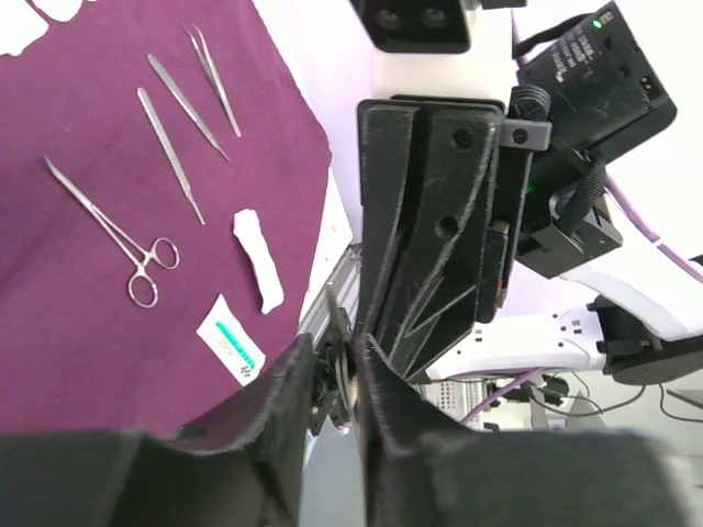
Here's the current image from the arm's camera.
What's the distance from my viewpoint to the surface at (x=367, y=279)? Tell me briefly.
That's 16.9 centimeters.

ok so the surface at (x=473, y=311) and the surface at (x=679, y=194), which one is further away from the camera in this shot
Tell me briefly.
The surface at (x=679, y=194) is the more distant one.

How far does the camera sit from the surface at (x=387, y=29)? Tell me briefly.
Maybe 15.9 centimeters.

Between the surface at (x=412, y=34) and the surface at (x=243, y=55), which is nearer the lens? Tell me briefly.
The surface at (x=412, y=34) is closer.

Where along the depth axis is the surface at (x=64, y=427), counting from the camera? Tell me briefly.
The depth is 25.7 centimeters.

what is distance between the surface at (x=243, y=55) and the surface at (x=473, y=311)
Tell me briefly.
That's roughly 45.7 centimeters.

